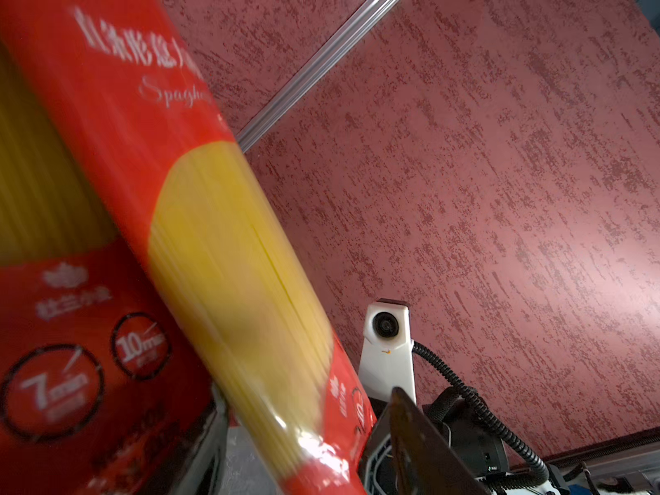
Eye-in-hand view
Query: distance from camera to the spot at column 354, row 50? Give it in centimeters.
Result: roughly 64.1 cm
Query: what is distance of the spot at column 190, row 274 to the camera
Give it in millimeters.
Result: roughly 74 mm
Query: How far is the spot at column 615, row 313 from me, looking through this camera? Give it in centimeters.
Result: roughly 60.6 cm
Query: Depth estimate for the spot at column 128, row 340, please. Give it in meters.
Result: roughly 0.078 m
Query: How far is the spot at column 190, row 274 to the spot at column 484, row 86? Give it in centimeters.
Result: roughly 70.3 cm
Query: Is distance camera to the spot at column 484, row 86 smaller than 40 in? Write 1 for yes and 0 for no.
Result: 1
